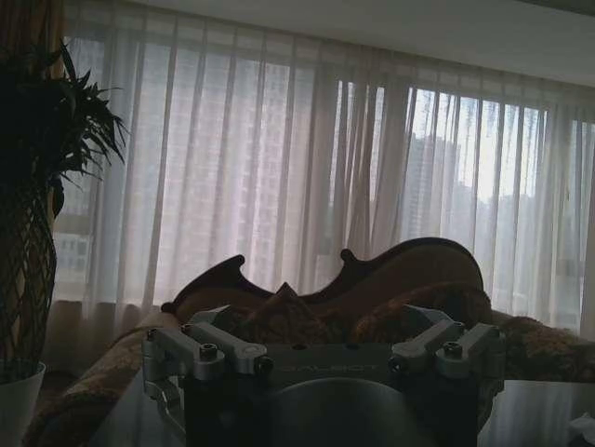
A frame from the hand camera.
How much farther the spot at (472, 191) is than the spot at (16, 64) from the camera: 1.24 m.
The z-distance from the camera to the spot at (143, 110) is 2.26 m.
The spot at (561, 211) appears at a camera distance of 2.76 m.
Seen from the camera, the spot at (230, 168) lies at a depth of 2.35 m.
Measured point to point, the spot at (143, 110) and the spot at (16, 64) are 0.87 m apart.
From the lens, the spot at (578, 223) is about 2.78 m away.
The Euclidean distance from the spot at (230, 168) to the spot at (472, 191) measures 1.74 m.
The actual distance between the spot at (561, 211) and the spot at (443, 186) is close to 0.99 m.
